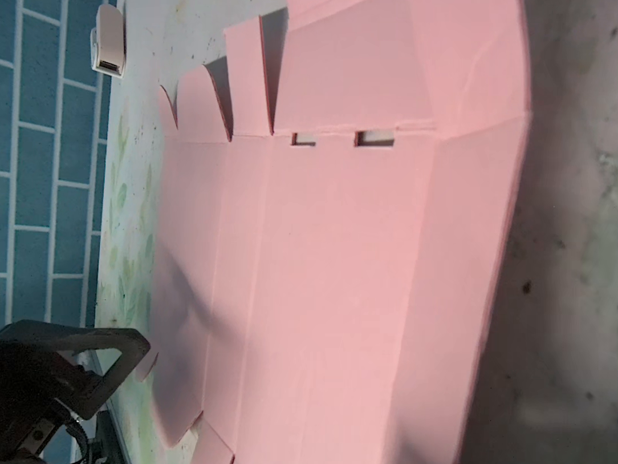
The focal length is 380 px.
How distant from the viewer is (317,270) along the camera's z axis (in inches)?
5.46

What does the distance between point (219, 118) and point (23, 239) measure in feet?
1.718

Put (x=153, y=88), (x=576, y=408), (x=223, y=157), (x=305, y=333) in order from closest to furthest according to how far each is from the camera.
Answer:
(x=576, y=408), (x=305, y=333), (x=223, y=157), (x=153, y=88)

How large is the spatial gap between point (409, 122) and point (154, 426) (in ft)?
1.064

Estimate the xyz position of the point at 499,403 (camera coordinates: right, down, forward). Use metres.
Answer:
(0.045, 0.038, 0.082)

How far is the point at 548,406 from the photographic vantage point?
7.2cm

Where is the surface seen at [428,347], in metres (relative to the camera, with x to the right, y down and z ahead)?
(0.029, 0.026, 0.089)

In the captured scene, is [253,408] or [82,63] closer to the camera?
[253,408]

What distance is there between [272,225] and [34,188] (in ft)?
1.865

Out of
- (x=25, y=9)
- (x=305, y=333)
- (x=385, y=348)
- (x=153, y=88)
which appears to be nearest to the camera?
(x=385, y=348)

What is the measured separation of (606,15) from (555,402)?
0.075 meters

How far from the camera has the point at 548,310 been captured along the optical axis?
74 millimetres

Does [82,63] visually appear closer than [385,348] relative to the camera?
No

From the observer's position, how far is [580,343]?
0.068m

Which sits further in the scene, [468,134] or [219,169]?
[219,169]

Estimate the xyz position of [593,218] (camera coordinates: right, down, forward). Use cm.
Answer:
(5.7, -0.3, 6.9)

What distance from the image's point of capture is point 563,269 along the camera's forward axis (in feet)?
0.238

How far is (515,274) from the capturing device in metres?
0.082

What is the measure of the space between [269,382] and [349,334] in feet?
0.192

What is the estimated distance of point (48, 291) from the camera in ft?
2.121

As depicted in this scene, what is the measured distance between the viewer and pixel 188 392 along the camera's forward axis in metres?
0.247

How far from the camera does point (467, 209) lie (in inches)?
3.31

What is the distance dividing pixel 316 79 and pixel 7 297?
0.642 m
